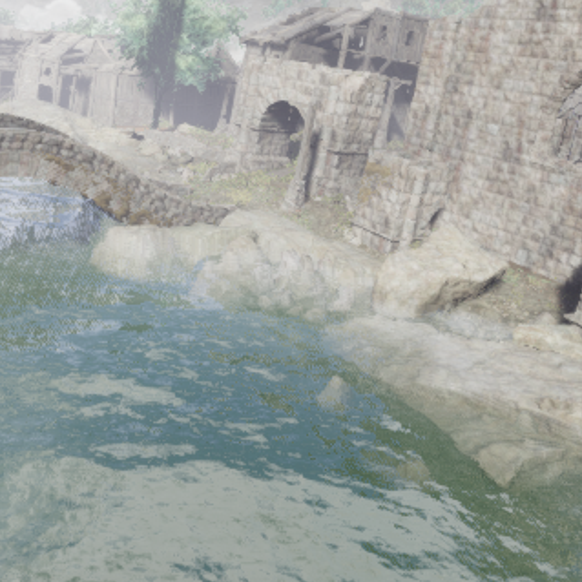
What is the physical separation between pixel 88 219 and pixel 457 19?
17062 mm

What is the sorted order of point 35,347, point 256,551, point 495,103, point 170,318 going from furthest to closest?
point 495,103 → point 170,318 → point 35,347 → point 256,551

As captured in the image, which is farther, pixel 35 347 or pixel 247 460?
pixel 35 347

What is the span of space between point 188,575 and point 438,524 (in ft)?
16.0

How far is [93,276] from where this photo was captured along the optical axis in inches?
808

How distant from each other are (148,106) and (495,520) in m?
48.0

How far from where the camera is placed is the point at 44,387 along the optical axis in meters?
14.1

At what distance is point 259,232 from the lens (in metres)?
24.4

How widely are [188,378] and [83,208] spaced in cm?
1340

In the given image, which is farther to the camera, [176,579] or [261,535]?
[261,535]

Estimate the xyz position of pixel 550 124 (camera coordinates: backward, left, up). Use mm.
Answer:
(-21181, -8867, 5936)

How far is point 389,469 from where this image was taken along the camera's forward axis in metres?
13.4

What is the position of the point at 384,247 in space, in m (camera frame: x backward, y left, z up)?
(-23.48, -3.46, 1.87)

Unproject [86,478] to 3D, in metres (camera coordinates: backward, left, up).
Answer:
(-11.72, 4.04, -3.58)

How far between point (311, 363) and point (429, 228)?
398 inches

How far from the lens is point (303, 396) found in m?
15.6

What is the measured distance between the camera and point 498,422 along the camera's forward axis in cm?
1478

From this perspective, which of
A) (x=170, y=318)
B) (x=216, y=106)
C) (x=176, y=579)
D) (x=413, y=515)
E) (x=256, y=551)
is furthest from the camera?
(x=216, y=106)

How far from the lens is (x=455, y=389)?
15609mm

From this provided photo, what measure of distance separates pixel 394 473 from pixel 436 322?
280 inches

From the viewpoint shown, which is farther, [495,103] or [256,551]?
[495,103]

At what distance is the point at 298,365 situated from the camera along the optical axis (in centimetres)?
1685

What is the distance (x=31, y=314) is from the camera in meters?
17.1
